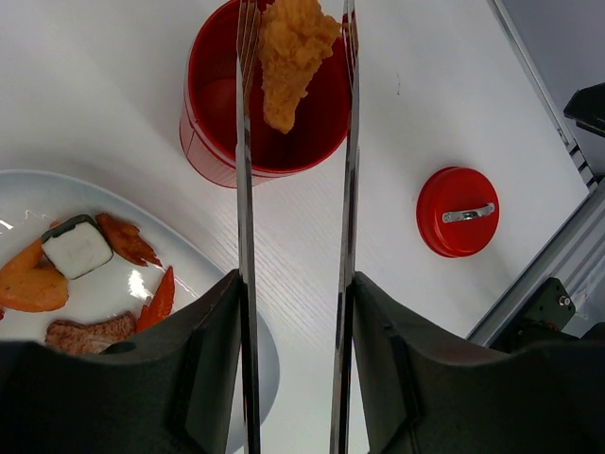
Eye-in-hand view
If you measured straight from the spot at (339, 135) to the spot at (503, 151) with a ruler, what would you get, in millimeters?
335mm

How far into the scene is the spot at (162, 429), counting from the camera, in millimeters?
63mm

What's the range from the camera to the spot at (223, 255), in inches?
14.2in

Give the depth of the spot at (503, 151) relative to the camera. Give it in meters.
0.472m

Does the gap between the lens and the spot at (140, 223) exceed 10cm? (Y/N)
Y

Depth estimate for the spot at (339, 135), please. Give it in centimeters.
23.6cm

